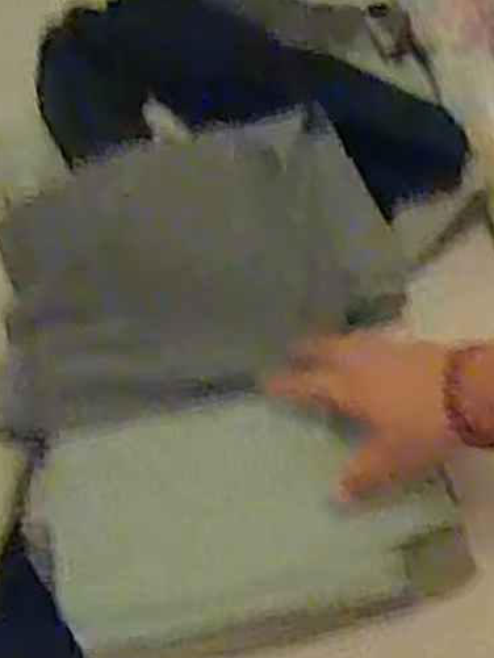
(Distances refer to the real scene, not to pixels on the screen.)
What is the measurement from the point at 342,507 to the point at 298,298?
0.167 meters

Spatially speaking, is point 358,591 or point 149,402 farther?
point 149,402

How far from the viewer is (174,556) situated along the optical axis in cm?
60.2

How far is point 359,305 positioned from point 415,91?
0.545 ft

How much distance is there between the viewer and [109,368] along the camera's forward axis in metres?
0.661

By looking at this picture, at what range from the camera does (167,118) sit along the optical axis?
0.738 meters

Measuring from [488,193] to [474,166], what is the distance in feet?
0.072

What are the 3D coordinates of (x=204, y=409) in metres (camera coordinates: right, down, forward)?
(-0.027, 0.051, 0.642)

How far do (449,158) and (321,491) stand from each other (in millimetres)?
264

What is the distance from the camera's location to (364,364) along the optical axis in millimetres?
584

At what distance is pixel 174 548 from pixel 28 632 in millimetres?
94

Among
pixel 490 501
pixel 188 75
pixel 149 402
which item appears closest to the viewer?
pixel 490 501

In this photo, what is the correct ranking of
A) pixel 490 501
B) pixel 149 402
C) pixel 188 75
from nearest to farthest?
pixel 490 501 < pixel 149 402 < pixel 188 75

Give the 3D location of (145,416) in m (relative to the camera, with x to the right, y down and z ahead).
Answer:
(-0.064, 0.056, 0.641)

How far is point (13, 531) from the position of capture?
621mm

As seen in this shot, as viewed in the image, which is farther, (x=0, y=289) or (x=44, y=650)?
(x=0, y=289)

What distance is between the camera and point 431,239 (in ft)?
2.276

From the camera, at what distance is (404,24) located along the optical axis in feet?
2.569

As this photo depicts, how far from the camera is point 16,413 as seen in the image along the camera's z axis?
2.099 ft

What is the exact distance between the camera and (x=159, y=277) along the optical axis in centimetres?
68.4

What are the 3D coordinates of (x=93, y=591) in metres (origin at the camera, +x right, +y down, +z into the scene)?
(-0.089, 0.154, 0.600)

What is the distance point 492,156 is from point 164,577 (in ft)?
1.166

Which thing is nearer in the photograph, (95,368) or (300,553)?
(300,553)
